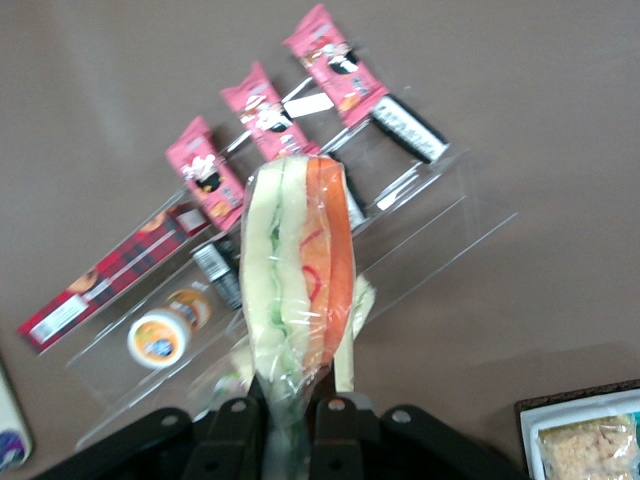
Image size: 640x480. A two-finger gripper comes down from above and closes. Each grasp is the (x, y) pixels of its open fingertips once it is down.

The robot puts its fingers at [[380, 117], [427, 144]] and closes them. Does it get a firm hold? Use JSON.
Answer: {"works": false, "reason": "too_narrow"}

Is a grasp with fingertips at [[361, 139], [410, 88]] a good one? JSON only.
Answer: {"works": true}

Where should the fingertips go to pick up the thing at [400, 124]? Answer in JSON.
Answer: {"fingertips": [[386, 153], [422, 108]]}

